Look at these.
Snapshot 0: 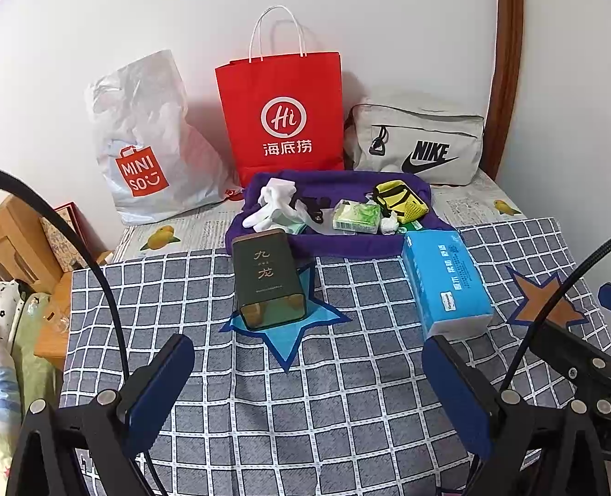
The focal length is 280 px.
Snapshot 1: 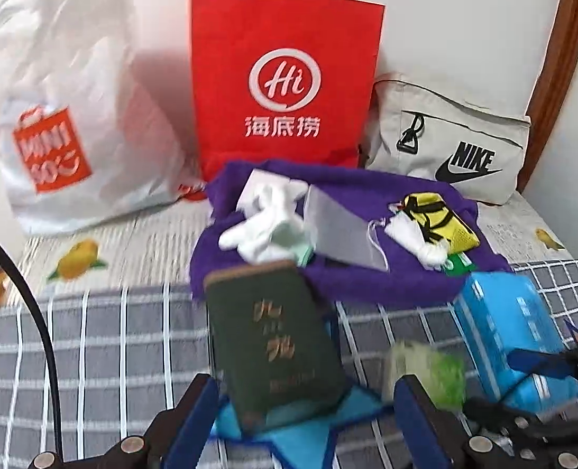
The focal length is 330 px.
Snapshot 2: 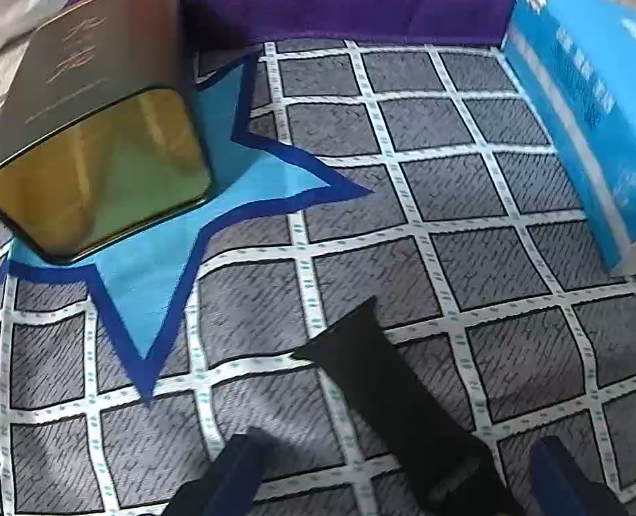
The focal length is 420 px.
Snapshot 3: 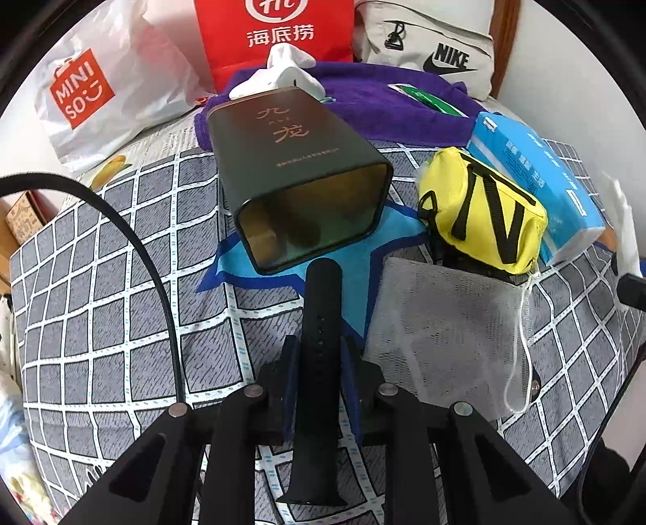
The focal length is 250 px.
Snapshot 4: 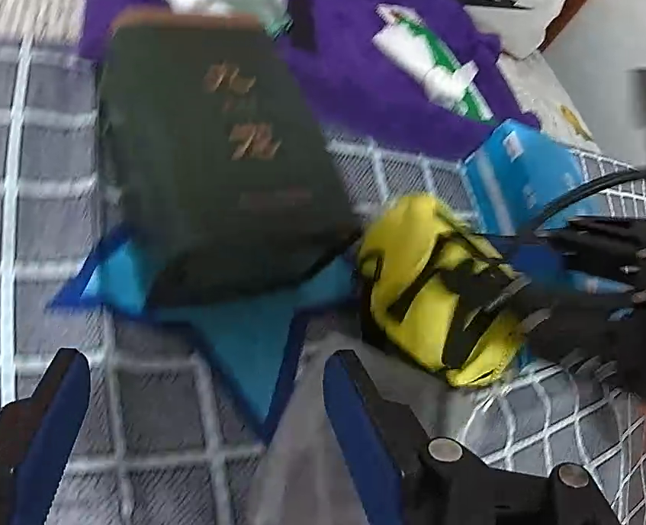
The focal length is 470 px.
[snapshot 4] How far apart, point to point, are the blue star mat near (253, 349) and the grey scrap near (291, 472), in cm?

5.6 centimeters

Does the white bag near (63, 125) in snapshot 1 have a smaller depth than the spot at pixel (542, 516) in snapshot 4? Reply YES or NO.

NO

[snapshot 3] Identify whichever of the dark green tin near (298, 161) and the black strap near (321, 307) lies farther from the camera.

The black strap

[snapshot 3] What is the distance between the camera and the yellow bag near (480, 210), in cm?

13.4 centimeters

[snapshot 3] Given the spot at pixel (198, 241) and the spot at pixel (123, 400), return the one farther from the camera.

The spot at pixel (198, 241)

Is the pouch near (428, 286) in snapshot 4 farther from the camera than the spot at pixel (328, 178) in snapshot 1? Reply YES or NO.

NO

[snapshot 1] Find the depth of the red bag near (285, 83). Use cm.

37.5 centimeters

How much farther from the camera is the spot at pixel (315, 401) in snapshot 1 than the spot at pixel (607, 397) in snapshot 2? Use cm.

7.8 centimeters

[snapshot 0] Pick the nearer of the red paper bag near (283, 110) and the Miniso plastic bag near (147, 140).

The Miniso plastic bag

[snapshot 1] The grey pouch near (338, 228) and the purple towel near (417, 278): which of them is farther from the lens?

The grey pouch

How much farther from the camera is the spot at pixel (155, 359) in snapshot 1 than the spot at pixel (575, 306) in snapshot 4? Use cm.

6.8 centimeters

